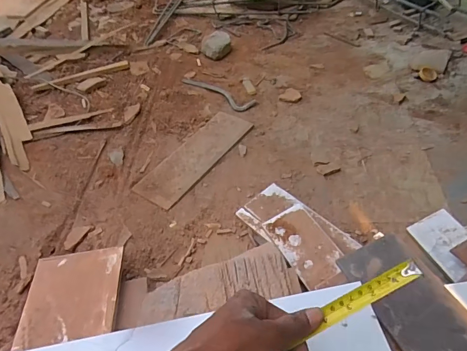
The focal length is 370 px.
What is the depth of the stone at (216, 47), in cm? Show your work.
Endpoints: (200, 45), (231, 45)
True size ≈ 9.1 cm
Size in the image = 231 − 200 = 31 px
Depth = focal length × true size / size in the image = 370 × 9.1 / 31 = 108.6 cm
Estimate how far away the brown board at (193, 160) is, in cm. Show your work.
Endpoints: (148, 200), (240, 117)
True size ≈ 26.6 cm
Size in the image = √((240 − 148)² + (200 − 117)²) = 124 px
Depth = focal length × true size / size in the image = 370 × 26.6 / 124 = 79.4 cm
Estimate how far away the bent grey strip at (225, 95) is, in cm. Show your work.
Endpoints: (181, 80), (254, 105)
True size ≈ 20.1 cm
Size in the image = √((254 − 181)² + (105 − 80)²) = 77 px
Depth = focal length × true size / size in the image = 370 × 20.1 / 77 = 96.6 cm
